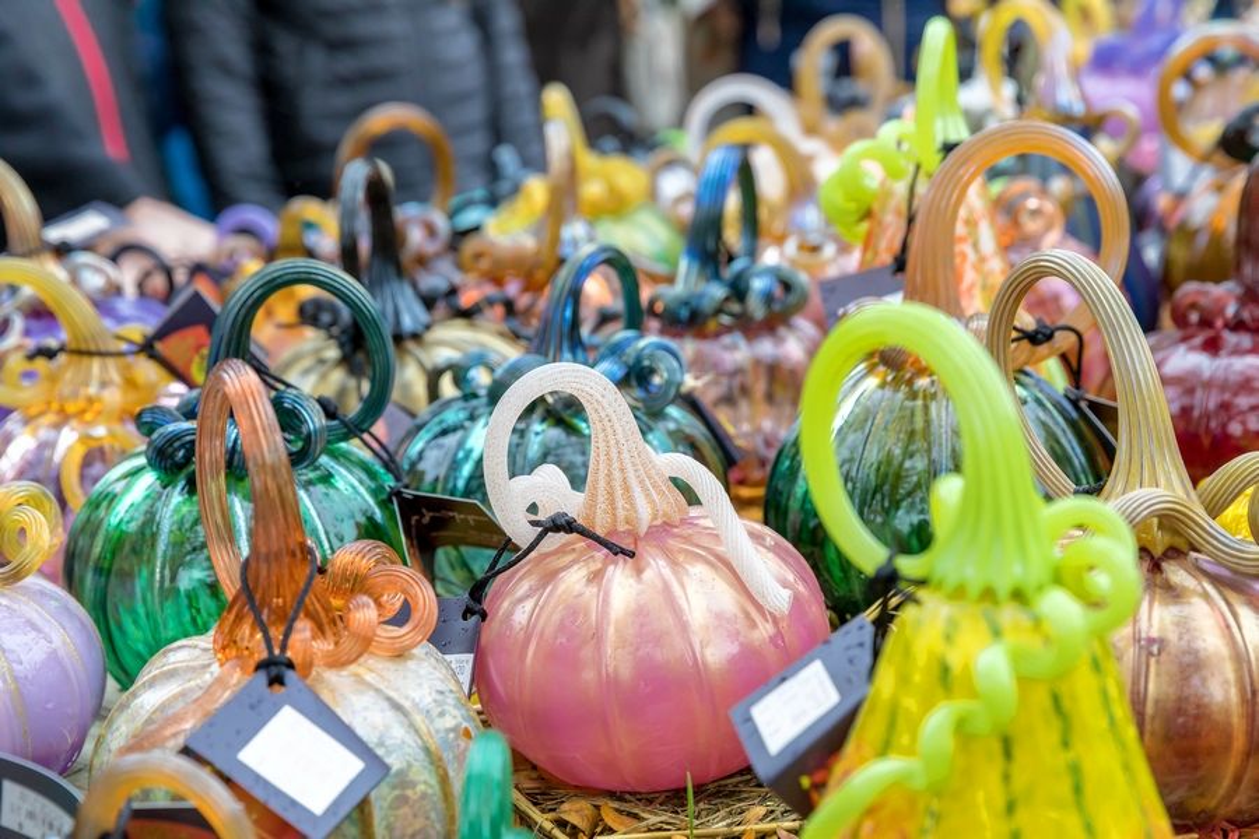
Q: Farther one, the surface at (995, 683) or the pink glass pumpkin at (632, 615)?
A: The pink glass pumpkin at (632, 615) is further away.
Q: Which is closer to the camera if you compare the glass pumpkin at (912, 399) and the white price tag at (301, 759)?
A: That would be the white price tag.
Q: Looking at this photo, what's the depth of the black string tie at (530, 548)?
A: Roughly 0.810 m from the viewpoint.
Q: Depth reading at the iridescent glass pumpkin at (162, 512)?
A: It's 0.863 m away.
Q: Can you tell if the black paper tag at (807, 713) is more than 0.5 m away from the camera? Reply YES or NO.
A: YES
